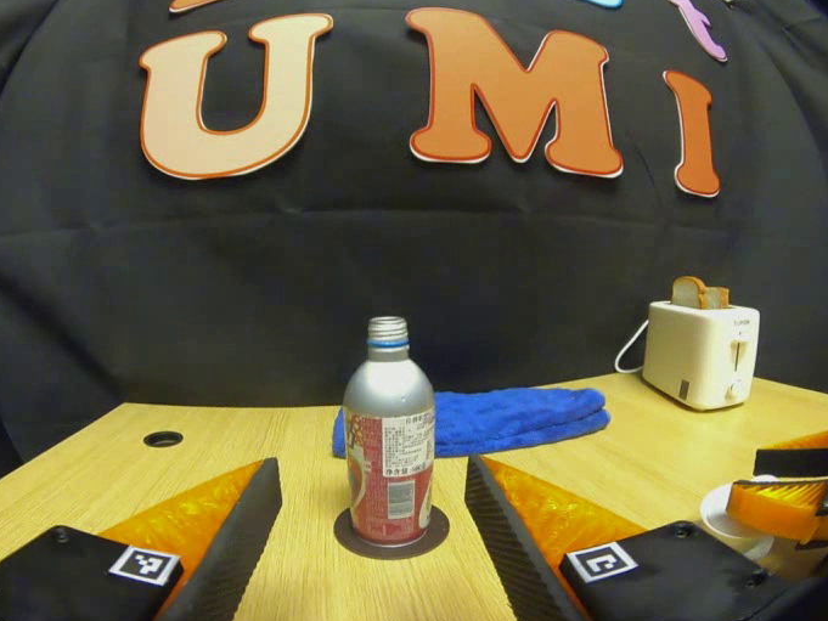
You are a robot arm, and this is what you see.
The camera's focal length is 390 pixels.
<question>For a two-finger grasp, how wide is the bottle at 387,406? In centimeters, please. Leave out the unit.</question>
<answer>4.9</answer>
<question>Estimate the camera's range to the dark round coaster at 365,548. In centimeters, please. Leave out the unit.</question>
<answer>21.0</answer>
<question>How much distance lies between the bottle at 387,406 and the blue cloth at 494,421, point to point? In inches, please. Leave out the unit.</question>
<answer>8.9</answer>
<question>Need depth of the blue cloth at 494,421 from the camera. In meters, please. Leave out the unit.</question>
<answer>0.365</answer>
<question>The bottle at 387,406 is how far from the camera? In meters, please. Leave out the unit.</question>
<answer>0.191</answer>
